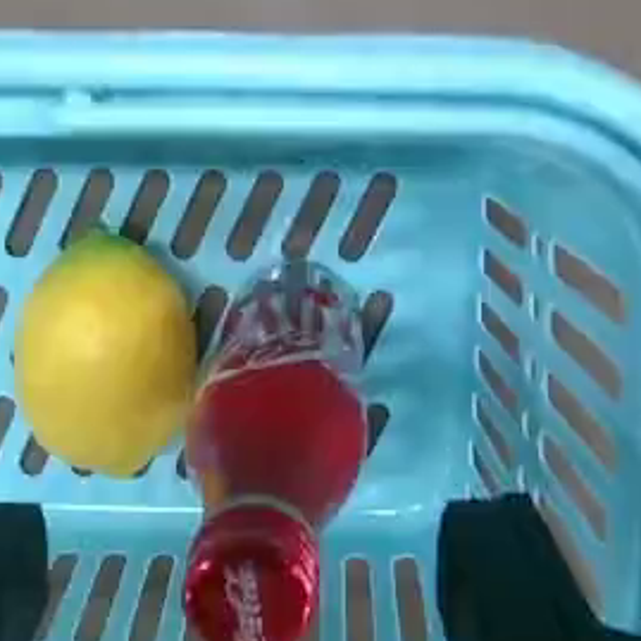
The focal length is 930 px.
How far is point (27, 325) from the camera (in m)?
0.319
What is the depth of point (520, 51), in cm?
17.3
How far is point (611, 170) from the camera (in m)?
0.179
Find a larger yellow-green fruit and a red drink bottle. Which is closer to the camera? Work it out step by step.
Larger yellow-green fruit: pixel (106, 330), depth: about 31.3 cm
Red drink bottle: pixel (277, 430), depth: about 23.4 cm
Compare the depths: 23.4 < 31.3
Answer: red drink bottle
